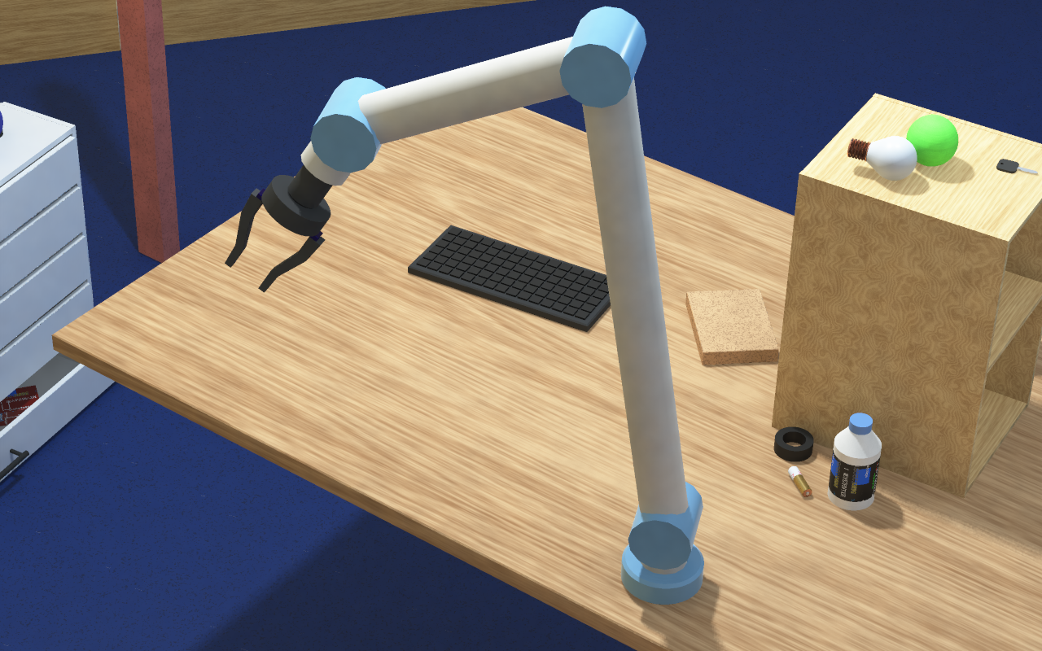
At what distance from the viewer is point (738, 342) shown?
135.10 inches

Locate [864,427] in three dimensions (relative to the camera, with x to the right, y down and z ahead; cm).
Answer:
(44.6, 13.3, 311.2)

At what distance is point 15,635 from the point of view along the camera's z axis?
420.6cm

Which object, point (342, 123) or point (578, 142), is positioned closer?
point (342, 123)

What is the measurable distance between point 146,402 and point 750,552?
1948mm

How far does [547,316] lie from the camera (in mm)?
3500

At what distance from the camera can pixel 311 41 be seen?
5913mm

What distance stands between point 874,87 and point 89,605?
2.474 metres

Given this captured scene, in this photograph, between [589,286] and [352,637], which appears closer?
[589,286]

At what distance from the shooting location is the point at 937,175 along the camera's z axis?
307.3 centimetres

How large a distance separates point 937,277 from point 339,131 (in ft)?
2.623

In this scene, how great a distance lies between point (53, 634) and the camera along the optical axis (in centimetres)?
421.1

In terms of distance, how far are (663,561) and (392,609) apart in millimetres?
1377

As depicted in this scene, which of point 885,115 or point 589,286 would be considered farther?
point 589,286

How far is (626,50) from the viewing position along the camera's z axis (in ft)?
8.517

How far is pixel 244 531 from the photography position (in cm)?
444.1

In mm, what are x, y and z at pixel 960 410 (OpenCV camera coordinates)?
(573, 111, 3127)
